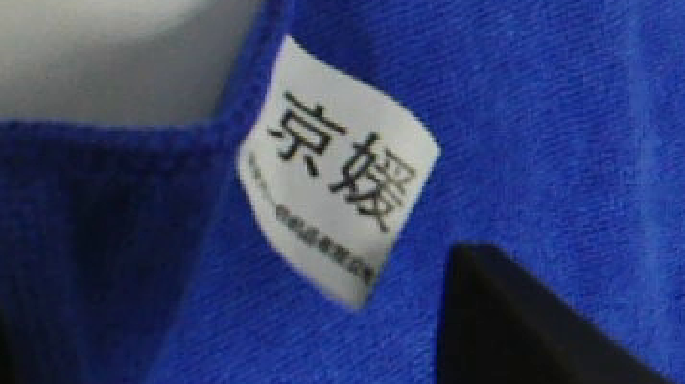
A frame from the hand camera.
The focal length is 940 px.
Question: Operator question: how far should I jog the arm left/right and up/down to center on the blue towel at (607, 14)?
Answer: right 6 cm, then up 3 cm

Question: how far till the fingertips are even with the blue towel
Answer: ~4 cm

